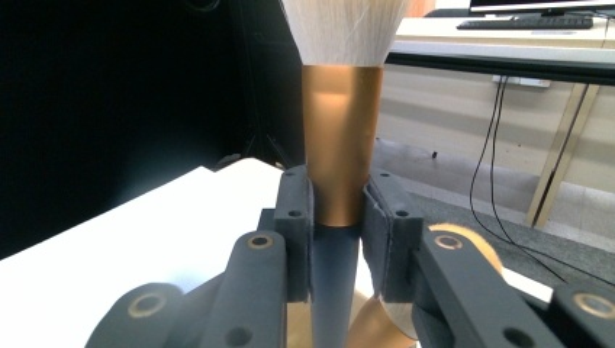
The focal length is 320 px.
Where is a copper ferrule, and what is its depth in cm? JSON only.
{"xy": [340, 86], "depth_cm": 6.9}
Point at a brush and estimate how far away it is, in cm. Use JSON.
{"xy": [343, 29], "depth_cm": 6.4}
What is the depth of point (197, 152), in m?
1.456
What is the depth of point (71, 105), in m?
1.036
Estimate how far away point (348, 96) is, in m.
0.069
